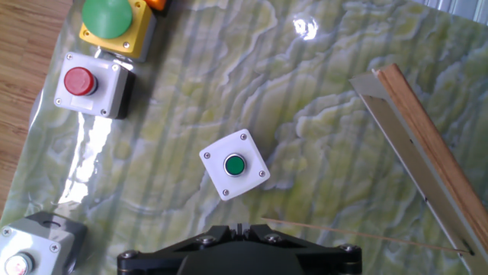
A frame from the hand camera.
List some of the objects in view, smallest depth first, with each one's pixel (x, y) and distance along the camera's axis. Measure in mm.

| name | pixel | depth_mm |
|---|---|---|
| wooden strip | [454, 179] | 262 |
| white button box | [88, 85] | 414 |
| white button box | [41, 243] | 417 |
| white button box | [234, 164] | 423 |

